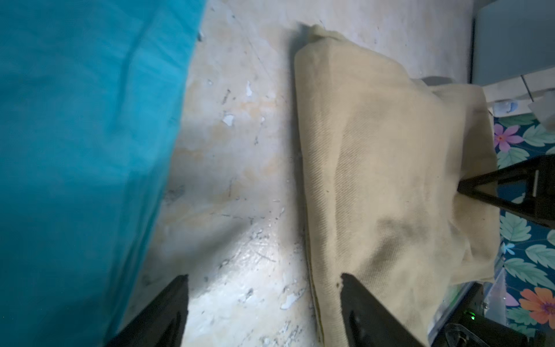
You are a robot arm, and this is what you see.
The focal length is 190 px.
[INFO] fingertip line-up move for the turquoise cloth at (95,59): Left by 58 millimeters, then up by 91 millimeters
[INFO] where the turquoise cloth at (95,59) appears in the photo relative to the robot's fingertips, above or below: Above
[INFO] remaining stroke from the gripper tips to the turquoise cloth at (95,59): 11 millimeters
